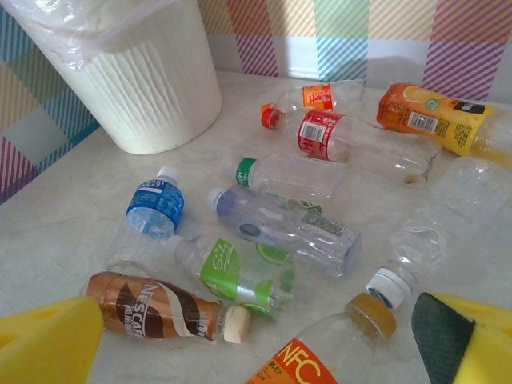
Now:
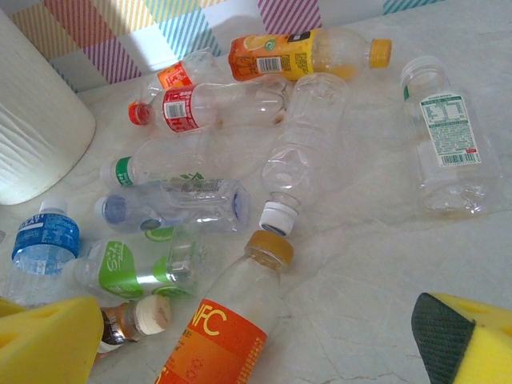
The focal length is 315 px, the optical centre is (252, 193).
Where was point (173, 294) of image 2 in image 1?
[260, 313]
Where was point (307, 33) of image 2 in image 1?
[481, 107]
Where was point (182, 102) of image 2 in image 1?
[323, 128]
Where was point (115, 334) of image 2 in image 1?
[200, 329]
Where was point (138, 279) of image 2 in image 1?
[238, 289]
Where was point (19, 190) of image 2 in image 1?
[141, 144]
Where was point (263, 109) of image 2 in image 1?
[402, 166]
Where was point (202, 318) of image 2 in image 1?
[295, 362]
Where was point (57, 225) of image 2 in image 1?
[171, 196]
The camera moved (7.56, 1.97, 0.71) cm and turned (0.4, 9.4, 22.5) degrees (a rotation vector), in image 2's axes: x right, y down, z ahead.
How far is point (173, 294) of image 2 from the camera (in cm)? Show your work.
Match in image 1: (260, 313)
Lens distortion: small
Corrected for the turn = (260, 313) rotated by (-0.4, -9.4, -22.5) degrees = (255, 313)
Parallax in x = 255 - 173 = 82 px
Pixels from centre = 255 - 252 = 3 px
Depth = (focal length · move right - pixels from centre · move ahead) / parallax = (315 · 7.56 - 3 · 0.71) / 82 = (2381.4 - 2.13) / 82 = 2379.27 / 82 = 29.0 cm
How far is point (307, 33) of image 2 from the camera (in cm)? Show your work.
Match in image 1: (481, 107)
Lens distortion: small
Corrected for the turn = (481, 107) rotated by (-0.4, -9.4, -22.5) degrees = (367, 52)
Parallax in x = 367 - 307 = 60 px
Pixels from centre = 367 - 252 = 115 px
Depth = (focal length · move right - pixels from centre · move ahead) / parallax = (315 · 7.56 - 115 · 0.71) / 60 = (2381.4 - 81.65) / 60 = 2299.75 / 60 = 38.3 cm
